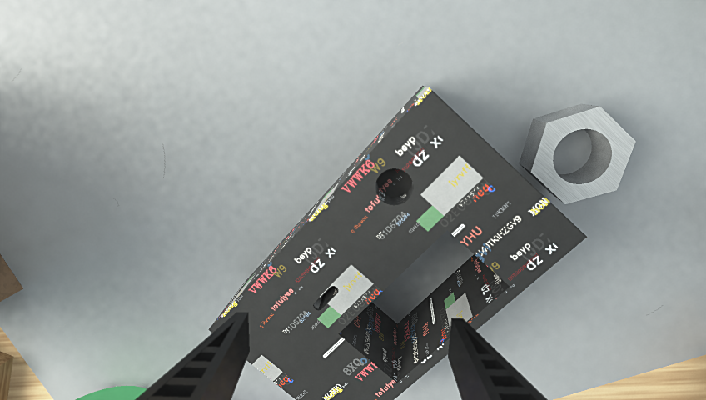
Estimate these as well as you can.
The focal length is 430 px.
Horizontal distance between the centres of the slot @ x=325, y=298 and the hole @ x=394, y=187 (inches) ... 2.3 in
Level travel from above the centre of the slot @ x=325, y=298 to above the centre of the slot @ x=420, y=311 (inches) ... 1.6 in
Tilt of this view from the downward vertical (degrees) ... 17°
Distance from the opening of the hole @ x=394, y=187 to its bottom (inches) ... 0.5 in
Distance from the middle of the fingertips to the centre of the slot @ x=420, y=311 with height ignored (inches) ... 1.1 in
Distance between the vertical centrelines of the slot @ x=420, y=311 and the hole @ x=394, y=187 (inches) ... 2.2 in
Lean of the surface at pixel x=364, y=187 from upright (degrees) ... 90°
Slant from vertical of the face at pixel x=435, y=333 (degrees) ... 0°
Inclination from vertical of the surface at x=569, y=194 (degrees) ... 90°
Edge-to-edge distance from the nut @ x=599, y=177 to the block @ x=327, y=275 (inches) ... 0.2 in
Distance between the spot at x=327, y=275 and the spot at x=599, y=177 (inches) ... 5.0 in
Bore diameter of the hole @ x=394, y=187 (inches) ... 0.6 in
